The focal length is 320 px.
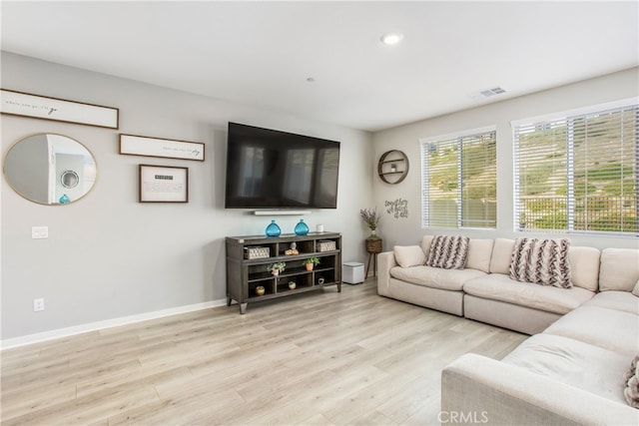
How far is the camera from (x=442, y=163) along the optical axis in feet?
15.7

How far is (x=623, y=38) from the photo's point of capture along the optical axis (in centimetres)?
258

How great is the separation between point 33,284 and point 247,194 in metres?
2.20

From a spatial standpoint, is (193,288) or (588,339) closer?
(588,339)

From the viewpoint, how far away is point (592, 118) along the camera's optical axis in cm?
342

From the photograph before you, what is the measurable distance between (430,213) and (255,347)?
133 inches

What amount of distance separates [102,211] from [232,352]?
1951mm

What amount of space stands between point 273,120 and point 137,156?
182 cm

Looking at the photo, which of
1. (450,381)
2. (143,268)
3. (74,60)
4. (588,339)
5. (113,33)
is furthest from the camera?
(143,268)

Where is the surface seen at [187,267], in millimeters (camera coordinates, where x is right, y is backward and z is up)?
(-1553, -3742, -645)

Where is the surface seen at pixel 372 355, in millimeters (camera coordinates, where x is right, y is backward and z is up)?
(437, -2609, -1168)

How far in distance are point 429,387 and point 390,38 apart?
2.61 meters

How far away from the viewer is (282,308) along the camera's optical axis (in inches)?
152

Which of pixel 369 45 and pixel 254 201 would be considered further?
pixel 254 201

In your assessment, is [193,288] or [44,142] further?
[193,288]

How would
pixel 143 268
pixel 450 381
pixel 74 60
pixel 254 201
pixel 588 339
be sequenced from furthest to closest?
pixel 254 201 → pixel 143 268 → pixel 74 60 → pixel 588 339 → pixel 450 381

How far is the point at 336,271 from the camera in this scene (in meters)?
4.59

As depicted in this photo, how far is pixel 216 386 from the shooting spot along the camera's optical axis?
7.11ft

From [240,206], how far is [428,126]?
3.07m

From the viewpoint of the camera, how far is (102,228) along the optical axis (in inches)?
126

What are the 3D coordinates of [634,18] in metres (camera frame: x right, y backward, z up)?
(2.29, -2.32, 1.42)

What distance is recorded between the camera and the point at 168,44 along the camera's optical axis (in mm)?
2648

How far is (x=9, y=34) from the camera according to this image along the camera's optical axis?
249cm
